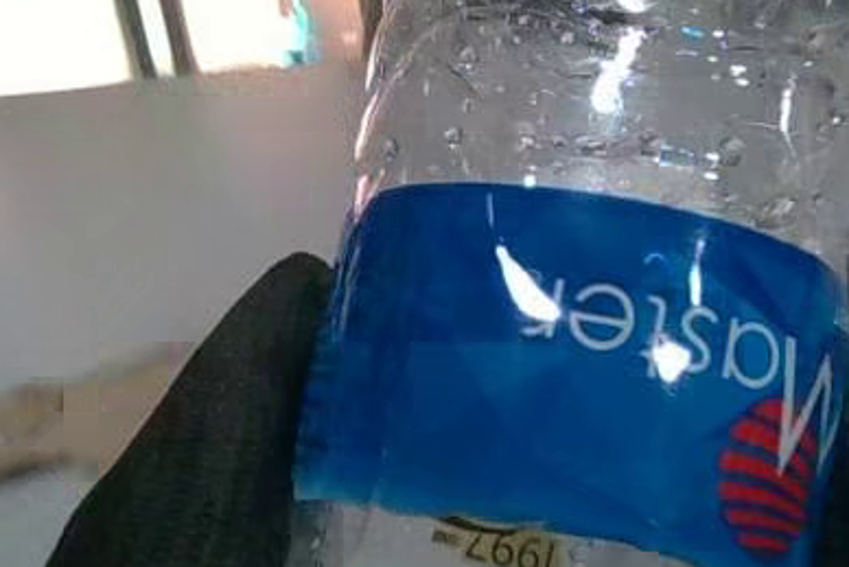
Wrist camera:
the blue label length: 0.04 m
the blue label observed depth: 0.06 m
